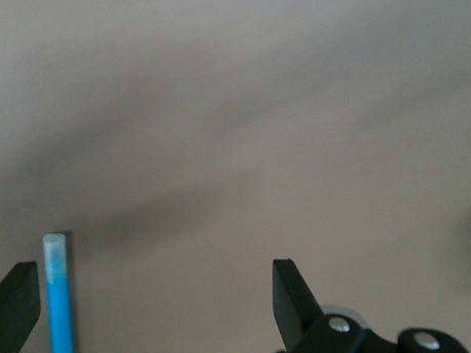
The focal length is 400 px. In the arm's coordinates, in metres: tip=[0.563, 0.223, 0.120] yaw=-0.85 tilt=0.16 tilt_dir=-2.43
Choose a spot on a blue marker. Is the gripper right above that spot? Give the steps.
Blue marker: pixel (55, 240)
Where the gripper would land: (165, 158)
Error right in the image ≈ -0.085 m
Error up in the image ≈ -0.065 m
Image right, in the arm's axes = (cos(yaw), sin(yaw)) = (cos(-0.85), sin(-0.85)) = (0.660, -0.751)
Image up, in the arm's axes = (-sin(yaw), cos(yaw)) = (0.751, 0.660)
Move = error right × image right + error up × image up = -0.085 × (0.660, -0.751) + (-0.065) × (0.751, 0.660) = (-0.105, 0.021) m
New position = tip + move = (0.563, 0.223) + (-0.105, 0.021) = (0.458, 0.244) m
Length of the move = √((-0.105)² + 0.021²) = 0.107 m
Lined up (within 0.02 m)? 0.107 ≥ 0.02, so no
